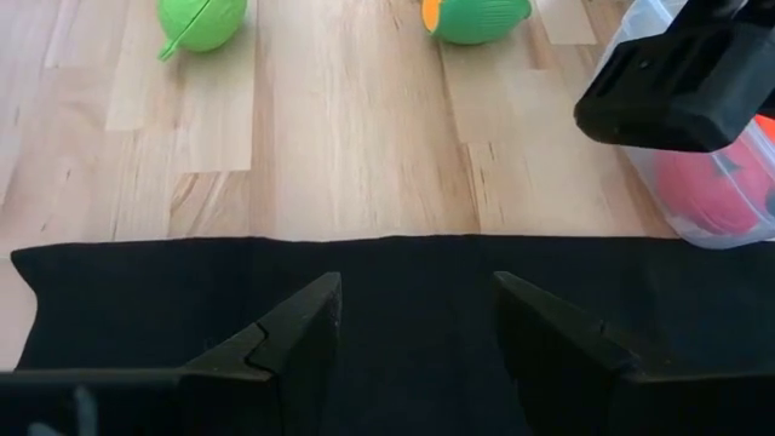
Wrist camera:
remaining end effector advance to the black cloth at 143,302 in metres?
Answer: About 0.069 m
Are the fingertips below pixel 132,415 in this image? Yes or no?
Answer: No
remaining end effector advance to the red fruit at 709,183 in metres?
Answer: About 0.118 m
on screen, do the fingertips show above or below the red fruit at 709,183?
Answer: Below
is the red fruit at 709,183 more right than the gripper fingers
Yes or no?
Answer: Yes
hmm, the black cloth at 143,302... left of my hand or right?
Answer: Left
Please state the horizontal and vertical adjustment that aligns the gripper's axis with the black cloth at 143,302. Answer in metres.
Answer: 0.129 m to the left and 0.049 m down
